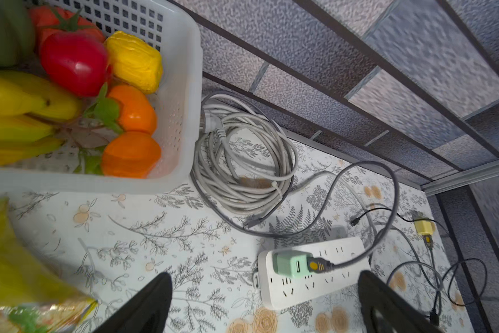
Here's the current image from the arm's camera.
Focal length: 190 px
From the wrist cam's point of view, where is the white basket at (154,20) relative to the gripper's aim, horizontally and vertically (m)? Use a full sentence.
The planar move that aligns the end effector with the white basket is 0.153 m to the left and 0.142 m up.
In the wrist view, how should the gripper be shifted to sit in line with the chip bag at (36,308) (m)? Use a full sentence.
Lining the jaws up with the chip bag requires a translation of 0.184 m to the left and 0.076 m down.
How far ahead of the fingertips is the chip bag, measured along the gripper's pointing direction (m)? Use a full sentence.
Looking down the gripper's axis, the fingertips are behind the chip bag by 0.030 m.
